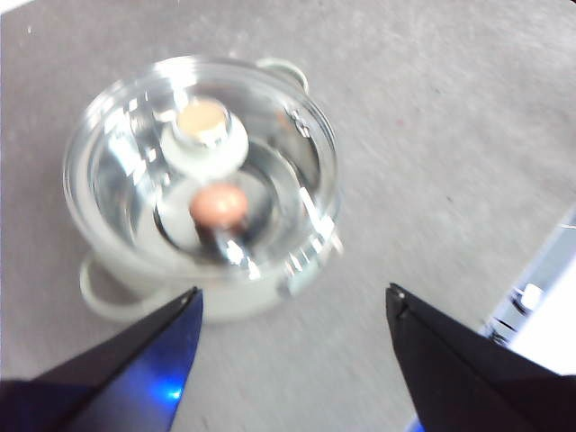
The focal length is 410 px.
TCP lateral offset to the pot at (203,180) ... Left: 72mm.
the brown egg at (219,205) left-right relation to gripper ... Left.
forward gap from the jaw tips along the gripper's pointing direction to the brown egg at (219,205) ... 180mm.
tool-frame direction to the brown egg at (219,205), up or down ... Down.
